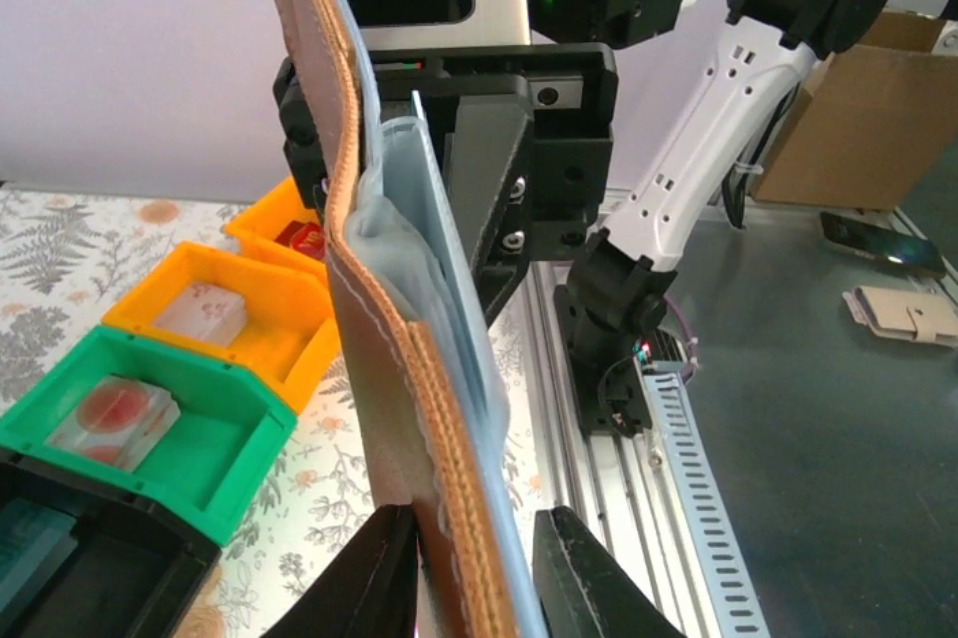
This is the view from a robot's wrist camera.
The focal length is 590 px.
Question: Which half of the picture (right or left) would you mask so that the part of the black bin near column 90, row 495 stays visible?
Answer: Right

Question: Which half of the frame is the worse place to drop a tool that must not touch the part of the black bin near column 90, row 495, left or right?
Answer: Left

